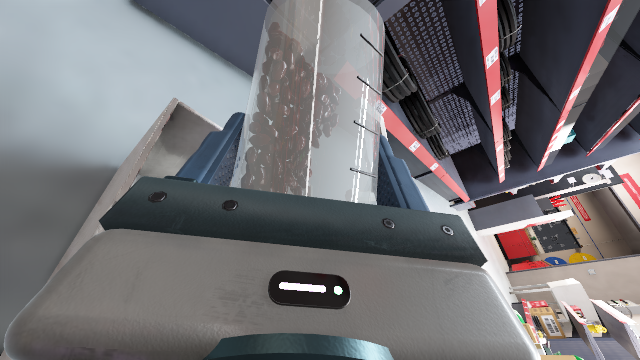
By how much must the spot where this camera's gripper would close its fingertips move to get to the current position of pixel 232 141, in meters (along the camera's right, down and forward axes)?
(-0.039, 0.010, -0.039)

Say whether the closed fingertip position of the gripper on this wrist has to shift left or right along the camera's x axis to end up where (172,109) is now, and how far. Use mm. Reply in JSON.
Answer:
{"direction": "left", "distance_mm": 102}

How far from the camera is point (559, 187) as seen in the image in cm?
292.5

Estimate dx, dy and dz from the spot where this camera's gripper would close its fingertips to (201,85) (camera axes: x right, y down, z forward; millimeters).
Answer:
(-183, -121, 210)

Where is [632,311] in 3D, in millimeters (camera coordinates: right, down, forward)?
(4646, 1955, 3435)

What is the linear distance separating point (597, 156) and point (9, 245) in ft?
8.47

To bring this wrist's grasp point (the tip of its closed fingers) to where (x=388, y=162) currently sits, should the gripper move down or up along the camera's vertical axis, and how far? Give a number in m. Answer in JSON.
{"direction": "down", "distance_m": 0.020}

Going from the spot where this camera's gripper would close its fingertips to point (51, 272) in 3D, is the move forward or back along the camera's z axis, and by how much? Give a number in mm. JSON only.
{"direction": "forward", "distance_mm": 21}

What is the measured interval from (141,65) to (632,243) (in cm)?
1067.3

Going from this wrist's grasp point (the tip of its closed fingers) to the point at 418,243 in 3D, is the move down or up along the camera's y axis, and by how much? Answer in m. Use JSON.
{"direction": "down", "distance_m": 0.050}

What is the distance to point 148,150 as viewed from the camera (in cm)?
14.7

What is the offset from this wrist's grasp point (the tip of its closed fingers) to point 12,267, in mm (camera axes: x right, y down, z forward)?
(-218, 94, 7)

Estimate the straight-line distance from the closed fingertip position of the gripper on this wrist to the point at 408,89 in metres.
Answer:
0.59

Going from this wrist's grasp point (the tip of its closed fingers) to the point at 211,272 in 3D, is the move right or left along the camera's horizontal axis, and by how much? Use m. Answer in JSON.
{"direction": "left", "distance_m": 0.018}

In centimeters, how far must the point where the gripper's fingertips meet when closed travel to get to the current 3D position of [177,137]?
12.9

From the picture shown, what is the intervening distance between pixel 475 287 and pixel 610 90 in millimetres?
1779

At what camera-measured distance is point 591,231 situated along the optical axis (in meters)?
7.01

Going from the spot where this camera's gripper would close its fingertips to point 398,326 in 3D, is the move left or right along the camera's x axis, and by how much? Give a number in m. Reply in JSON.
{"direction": "right", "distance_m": 0.024}

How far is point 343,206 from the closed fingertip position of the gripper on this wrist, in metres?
0.09

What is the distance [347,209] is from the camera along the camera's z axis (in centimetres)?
7.8
